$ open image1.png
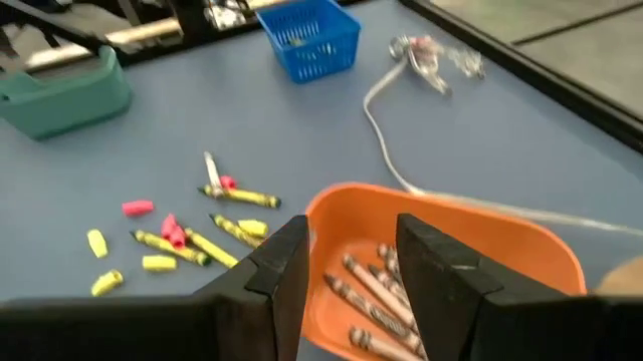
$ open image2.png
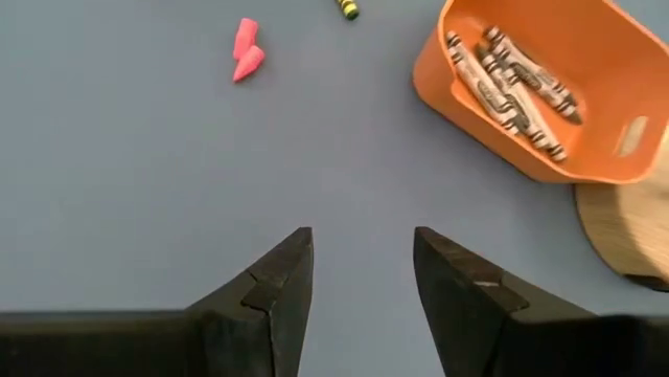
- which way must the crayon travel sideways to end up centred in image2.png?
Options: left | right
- left
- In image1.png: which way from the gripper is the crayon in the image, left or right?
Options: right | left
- left
